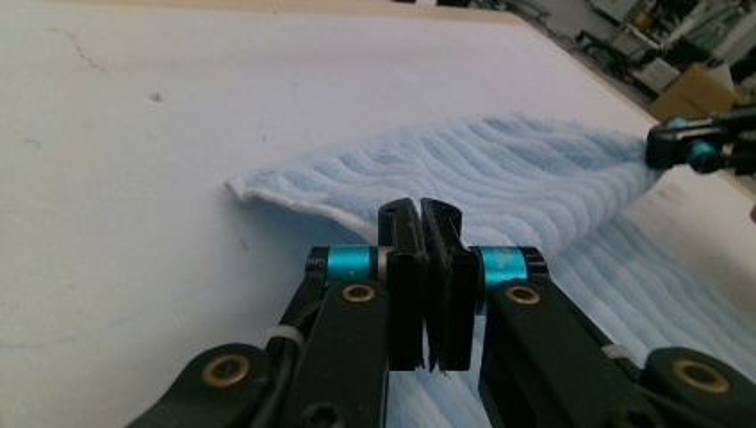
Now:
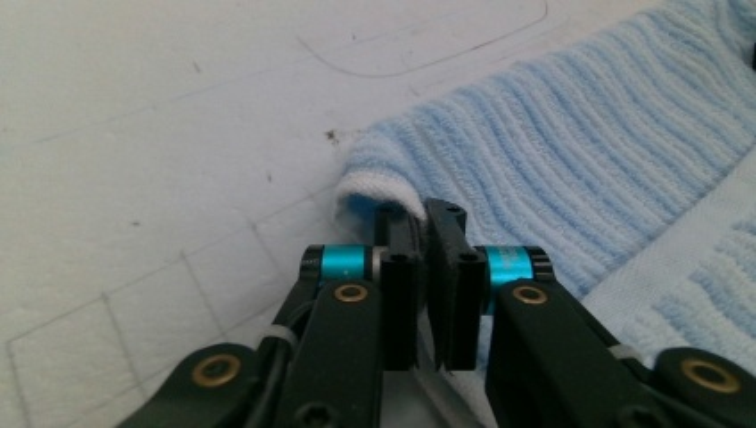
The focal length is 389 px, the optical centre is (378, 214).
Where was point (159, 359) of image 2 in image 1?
out of view
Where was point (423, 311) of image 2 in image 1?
on the gripper
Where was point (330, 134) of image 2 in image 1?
hidden
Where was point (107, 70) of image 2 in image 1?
[166, 245]
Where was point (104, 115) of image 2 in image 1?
[165, 293]
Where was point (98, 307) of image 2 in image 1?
out of view
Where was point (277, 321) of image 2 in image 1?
on the gripper
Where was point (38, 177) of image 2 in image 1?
[110, 363]
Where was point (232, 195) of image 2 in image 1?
hidden
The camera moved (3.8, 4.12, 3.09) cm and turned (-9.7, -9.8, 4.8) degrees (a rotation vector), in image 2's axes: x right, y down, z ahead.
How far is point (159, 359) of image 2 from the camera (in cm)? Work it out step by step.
Same point in image 1: out of view, so can't triangulate
Depth by eye: about 9.1 cm
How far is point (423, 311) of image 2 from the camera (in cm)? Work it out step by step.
Same point in image 1: it moves with the camera, so can't triangulate
Depth by eye: about 9.1 cm
